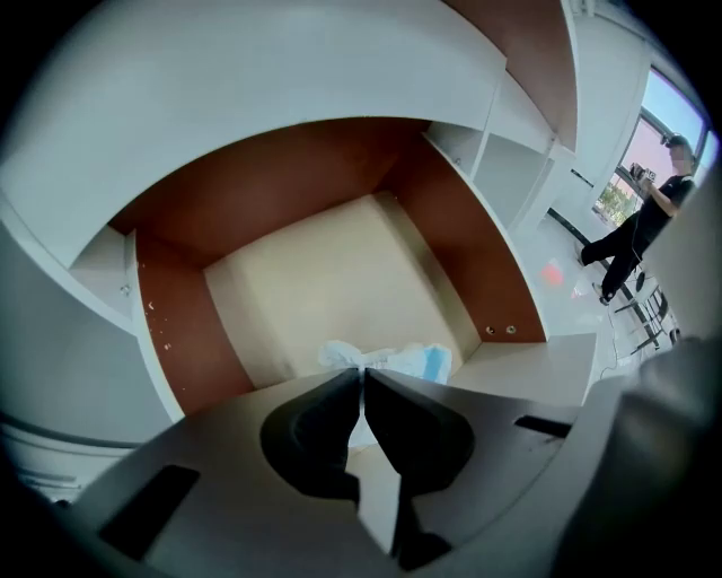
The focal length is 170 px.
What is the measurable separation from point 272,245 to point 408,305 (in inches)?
7.84

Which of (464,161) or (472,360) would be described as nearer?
(464,161)

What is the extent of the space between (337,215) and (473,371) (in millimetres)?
282

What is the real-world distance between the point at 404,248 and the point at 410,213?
53 millimetres

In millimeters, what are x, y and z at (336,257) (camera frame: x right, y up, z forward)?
(-35, 36, 220)

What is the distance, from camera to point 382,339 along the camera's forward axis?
0.707 ft

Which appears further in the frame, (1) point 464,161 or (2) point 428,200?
(2) point 428,200

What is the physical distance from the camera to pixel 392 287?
22.4 cm

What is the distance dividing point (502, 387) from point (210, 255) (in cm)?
37.5

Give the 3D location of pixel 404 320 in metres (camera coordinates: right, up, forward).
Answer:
(0.054, -0.046, 0.221)

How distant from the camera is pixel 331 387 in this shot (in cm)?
7.5

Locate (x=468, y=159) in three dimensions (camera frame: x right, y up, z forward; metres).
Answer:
(0.107, 0.129, 0.135)

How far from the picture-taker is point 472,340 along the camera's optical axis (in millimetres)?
227

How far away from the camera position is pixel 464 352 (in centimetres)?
22.3

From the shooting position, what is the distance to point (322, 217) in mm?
222

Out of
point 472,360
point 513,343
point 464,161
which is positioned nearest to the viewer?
point 464,161

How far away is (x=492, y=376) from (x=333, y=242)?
262mm

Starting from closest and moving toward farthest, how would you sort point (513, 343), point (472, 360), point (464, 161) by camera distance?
point (464, 161)
point (513, 343)
point (472, 360)

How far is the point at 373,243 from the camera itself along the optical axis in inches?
8.96

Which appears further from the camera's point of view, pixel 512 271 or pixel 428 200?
pixel 428 200

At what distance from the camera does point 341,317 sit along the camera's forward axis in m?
0.213

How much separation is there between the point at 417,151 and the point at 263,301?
262 millimetres

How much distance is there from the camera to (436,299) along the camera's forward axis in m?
0.229
